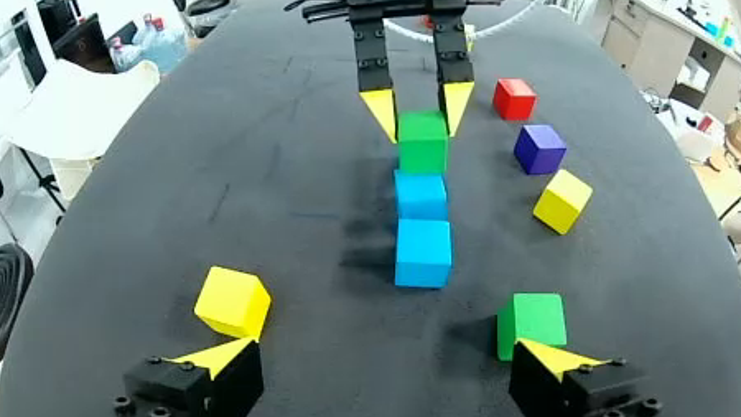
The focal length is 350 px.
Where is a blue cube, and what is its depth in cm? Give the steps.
Location: (425, 249)
Opposite edges: (424, 220), (424, 287)
Size in the image = 287 - 220 = 67 px
True size: about 4.0 cm
Distance from the camera = focal length * true size / size in the image = 350 * 4.0 / 67 = 20.9 cm
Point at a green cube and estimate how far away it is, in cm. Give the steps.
Location: (422, 131)
Opposite edges: (424, 112), (424, 172)
Size in the image = 172 - 112 = 60 px
True size: about 3.9 cm
Distance from the camera = focal length * true size / size in the image = 350 * 3.9 / 60 = 22.8 cm
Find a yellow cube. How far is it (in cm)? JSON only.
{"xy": [568, 193], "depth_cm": 22.3}
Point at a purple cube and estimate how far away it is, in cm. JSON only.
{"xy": [539, 147], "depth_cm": 25.2}
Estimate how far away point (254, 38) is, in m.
0.441
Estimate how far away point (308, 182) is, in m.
0.263
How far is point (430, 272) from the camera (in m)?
0.196
